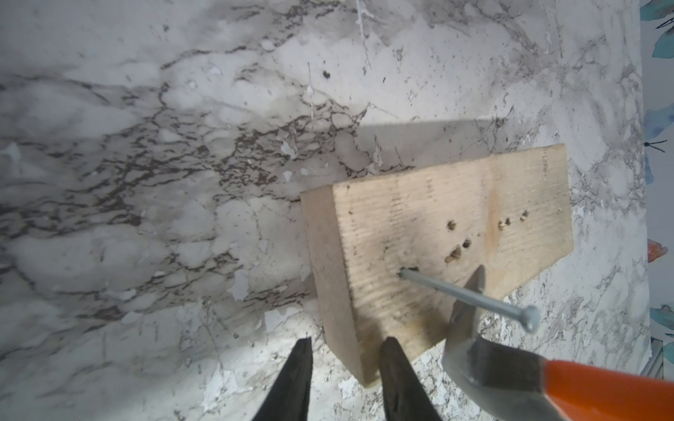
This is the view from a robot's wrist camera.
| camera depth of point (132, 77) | 9.0 centimeters. |
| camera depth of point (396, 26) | 14.8 centimeters. |
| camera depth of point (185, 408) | 9.9 centimeters. |
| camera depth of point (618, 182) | 33.5 centimeters. |
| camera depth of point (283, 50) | 11.6 centimeters. |
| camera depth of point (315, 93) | 12.4 centimeters. |
